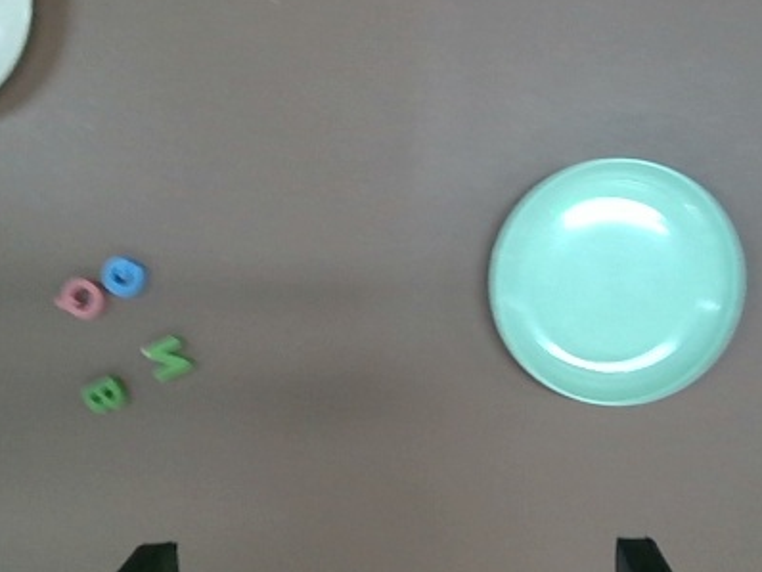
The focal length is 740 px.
Query: Judging by the image, how wide do you think the pale mint green plate is? Use a full sentence.
Result: The pale mint green plate is approximately 20.1 cm in width.
Query: the depth at the pale mint green plate? Use a full sentence.
Result: Relative to the camera, the pale mint green plate sits at a depth of 60.6 cm.
